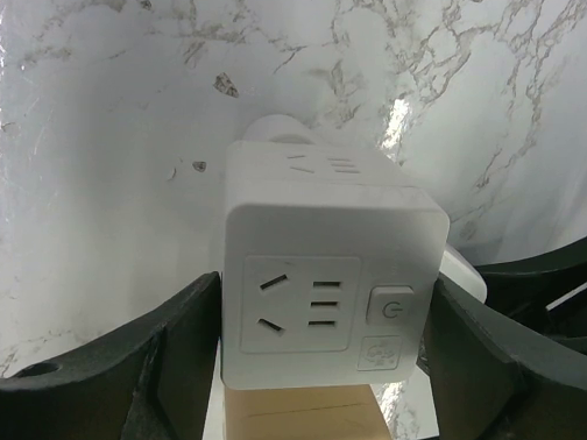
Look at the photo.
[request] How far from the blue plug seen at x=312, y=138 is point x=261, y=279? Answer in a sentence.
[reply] There isn't a blue plug in this view.
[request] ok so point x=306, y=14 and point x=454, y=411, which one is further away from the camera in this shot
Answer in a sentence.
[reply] Point x=306, y=14 is farther.
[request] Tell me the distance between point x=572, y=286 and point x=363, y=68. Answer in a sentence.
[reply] It comes to 6.6 inches.
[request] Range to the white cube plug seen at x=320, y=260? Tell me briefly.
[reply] 4.5 inches or so.
